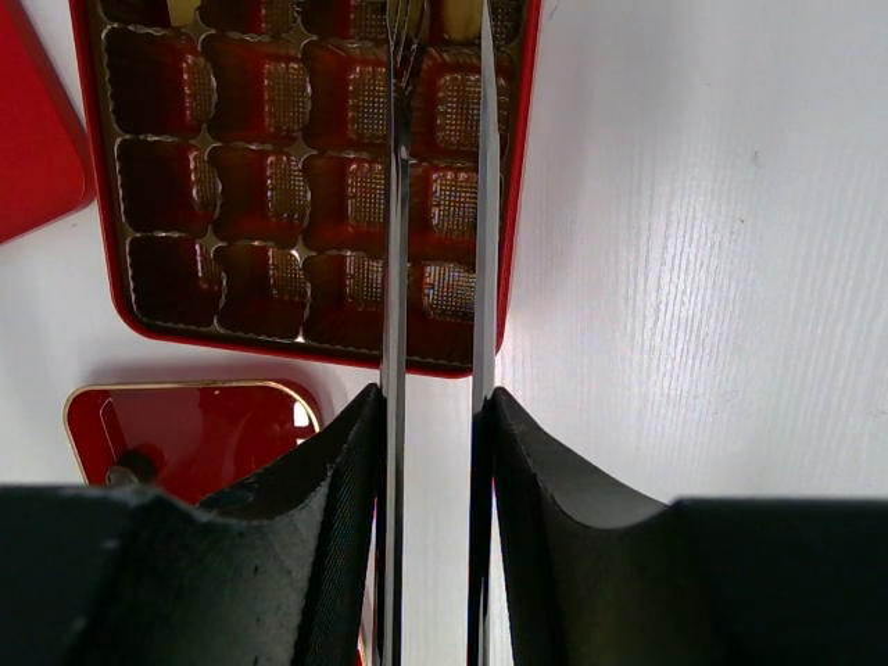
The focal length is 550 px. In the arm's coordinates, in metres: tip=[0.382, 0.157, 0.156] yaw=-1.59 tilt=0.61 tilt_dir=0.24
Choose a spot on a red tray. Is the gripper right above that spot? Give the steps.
Red tray: at (239, 121)
Going straight down, the gripper lands at: (487, 292)
Gap right in the picture ≈ -0.107 m
Gap up in the picture ≈ 0.080 m
Picture right, in the arm's axes = (cos(yaw), sin(yaw)) = (cos(-1.59), sin(-1.59)) = (-0.019, -1.000)
Picture up, in the arm's axes = (-sin(yaw), cos(yaw)) = (1.000, -0.019)
Move = gap right × picture right + gap up × picture up = -0.107 × (-0.019, -1.000) + 0.080 × (1.000, -0.019) = (0.082, 0.105) m
Target = tip + move = (0.382, 0.157) + (0.082, 0.105) = (0.464, 0.262) m
Length of the move = √(0.082² + 0.105²) = 0.133 m
Lined up (within 0.02 m)? 0.133 ≥ 0.02, so no
